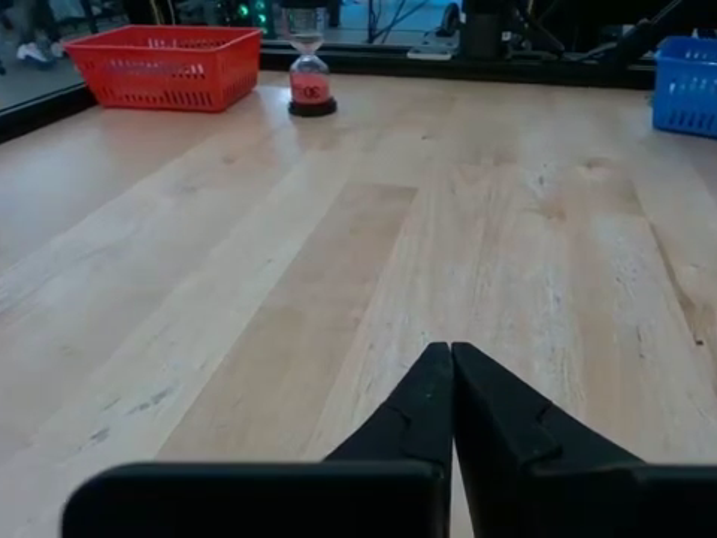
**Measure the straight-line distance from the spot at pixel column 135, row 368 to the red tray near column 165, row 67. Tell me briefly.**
It's about 34.6 centimetres.

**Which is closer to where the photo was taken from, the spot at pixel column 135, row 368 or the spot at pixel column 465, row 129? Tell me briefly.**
I'd say the spot at pixel column 135, row 368.

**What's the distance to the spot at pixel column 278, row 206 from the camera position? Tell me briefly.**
About 30.7 centimetres.

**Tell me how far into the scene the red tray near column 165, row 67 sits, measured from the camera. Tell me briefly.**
45.1 centimetres or so.

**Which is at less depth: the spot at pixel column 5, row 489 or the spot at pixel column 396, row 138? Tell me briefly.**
That's the spot at pixel column 5, row 489.

